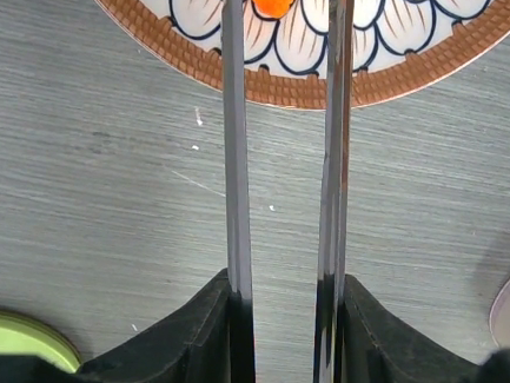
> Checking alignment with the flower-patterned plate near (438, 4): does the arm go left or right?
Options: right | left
right
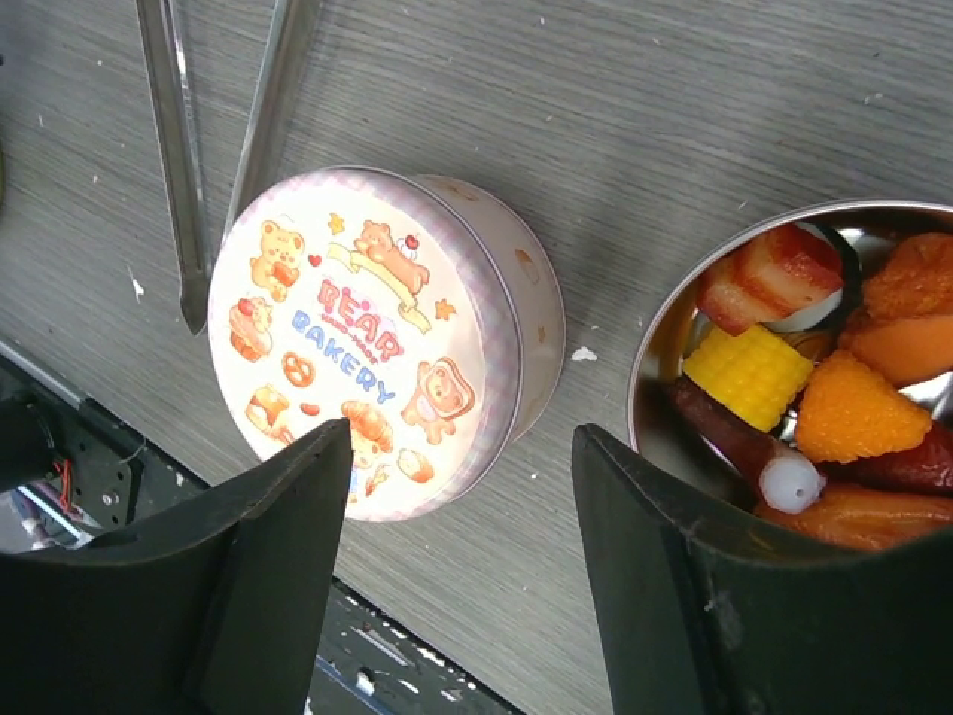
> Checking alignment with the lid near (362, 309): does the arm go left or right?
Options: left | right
left
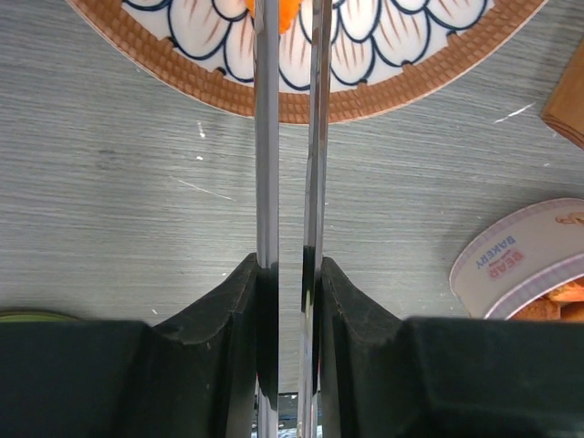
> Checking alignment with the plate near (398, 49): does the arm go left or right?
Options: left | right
right
